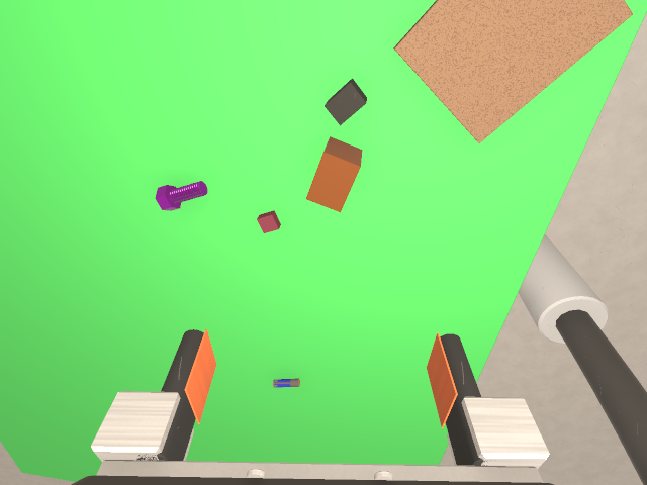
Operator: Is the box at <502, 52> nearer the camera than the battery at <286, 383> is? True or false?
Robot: True.
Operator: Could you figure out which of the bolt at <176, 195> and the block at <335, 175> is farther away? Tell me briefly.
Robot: My answer is the bolt.
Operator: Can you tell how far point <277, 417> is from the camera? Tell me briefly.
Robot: Estimated at 74.3 centimeters.
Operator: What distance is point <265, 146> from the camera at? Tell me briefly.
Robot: The camera is 45.1 centimeters from point <265, 146>.
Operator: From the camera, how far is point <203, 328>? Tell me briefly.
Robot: Approximately 63.3 centimeters.
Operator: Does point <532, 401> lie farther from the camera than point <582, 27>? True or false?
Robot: True.
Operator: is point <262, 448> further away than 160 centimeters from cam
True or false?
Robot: False.
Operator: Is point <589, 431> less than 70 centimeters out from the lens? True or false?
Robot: False.
